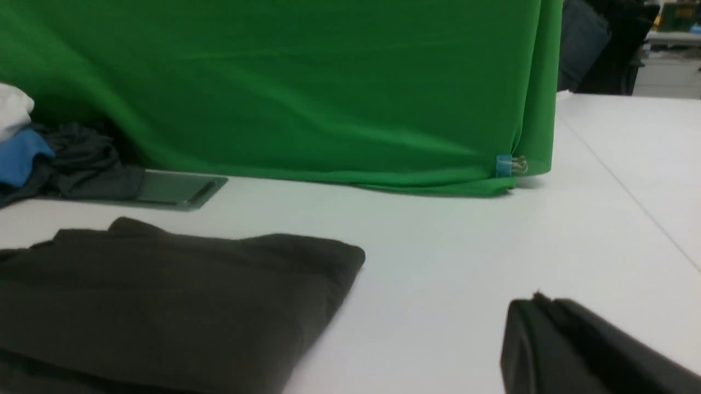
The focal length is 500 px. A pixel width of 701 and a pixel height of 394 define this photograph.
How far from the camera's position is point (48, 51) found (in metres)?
0.704

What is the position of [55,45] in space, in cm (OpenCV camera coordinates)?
(-42.9, -22.7, 70.0)

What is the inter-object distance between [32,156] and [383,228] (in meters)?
0.458

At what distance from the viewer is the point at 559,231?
569 mm

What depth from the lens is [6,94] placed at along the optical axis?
26.74 inches

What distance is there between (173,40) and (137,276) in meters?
0.390

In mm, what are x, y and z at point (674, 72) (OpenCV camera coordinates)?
(1698, -725, 2700)

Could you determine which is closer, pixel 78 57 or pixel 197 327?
pixel 197 327

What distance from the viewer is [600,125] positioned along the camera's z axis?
962mm

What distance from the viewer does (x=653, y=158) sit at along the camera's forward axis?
0.789m

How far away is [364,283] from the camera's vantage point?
1.550ft

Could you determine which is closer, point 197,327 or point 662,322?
point 197,327

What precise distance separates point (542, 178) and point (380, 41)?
0.987ft

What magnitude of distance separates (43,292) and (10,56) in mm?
502

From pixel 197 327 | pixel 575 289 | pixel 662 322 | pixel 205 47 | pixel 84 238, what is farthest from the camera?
pixel 205 47

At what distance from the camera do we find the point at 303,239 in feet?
1.620

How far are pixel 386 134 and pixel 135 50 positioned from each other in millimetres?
362

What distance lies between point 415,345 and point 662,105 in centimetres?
101.3

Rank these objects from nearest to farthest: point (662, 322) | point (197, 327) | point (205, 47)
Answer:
point (197, 327), point (662, 322), point (205, 47)

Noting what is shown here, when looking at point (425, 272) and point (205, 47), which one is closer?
point (425, 272)

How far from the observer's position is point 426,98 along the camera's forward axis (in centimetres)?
65.4

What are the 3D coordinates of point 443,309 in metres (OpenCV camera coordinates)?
(0.073, 0.091, 0.436)

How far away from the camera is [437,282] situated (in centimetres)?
47.4
